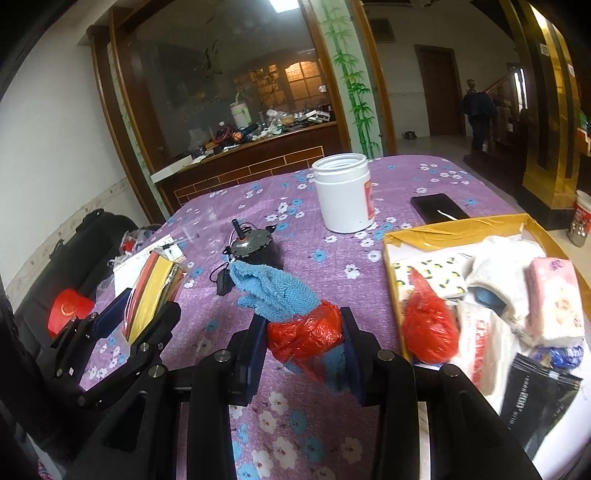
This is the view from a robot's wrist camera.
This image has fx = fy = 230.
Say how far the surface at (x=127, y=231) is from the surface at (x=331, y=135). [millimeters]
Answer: Estimated: 1297 millimeters.
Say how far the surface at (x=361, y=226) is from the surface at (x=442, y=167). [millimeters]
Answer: Estimated: 362 millimeters.
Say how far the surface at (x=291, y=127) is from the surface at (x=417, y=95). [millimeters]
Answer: Estimated: 4030 millimeters.
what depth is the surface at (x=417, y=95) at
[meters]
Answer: Depth: 3.254 meters.
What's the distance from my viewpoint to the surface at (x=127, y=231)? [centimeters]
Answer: Somewhere near 107.1 centimeters.
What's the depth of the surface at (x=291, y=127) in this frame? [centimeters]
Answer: It's 109.2 centimeters away.
